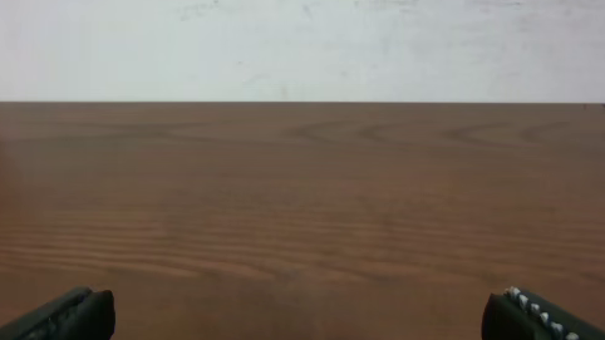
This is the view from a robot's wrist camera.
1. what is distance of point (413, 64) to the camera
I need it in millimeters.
575 mm
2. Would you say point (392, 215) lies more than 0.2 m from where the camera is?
Yes
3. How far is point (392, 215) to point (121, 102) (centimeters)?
46 cm
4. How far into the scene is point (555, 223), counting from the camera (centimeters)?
37 cm
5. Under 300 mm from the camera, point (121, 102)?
No
